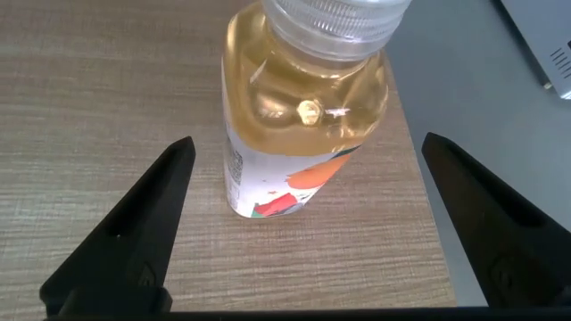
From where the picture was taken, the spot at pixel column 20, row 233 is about 18 cm away.
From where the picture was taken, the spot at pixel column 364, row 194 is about 24 cm away.
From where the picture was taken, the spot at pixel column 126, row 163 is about 21 cm away.
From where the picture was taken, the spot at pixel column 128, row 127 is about 22 cm away.
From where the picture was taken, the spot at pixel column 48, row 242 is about 18 cm away.
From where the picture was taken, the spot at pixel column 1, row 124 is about 20 cm away.
